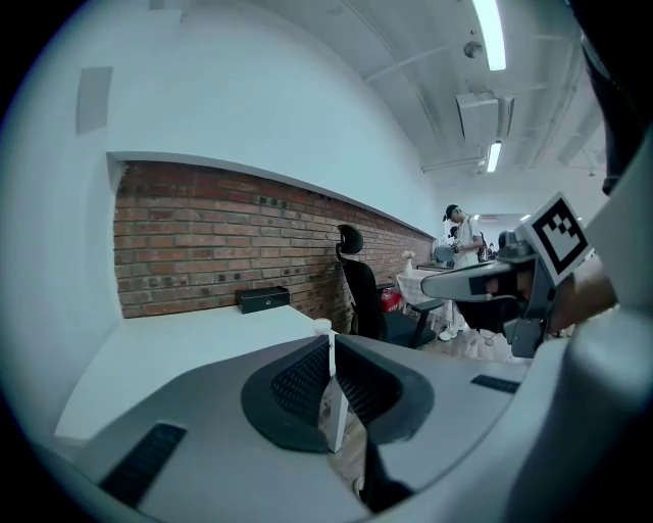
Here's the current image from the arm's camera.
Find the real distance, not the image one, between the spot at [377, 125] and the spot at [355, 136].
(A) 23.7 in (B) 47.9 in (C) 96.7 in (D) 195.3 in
(A) 23.7 in
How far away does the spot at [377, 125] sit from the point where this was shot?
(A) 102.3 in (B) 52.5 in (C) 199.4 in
(B) 52.5 in
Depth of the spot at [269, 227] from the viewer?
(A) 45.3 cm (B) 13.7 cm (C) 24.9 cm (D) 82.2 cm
(D) 82.2 cm
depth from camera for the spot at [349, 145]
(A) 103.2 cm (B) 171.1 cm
(A) 103.2 cm
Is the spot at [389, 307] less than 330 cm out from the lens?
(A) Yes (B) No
(A) Yes
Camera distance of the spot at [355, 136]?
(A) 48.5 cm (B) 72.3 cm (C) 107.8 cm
(C) 107.8 cm
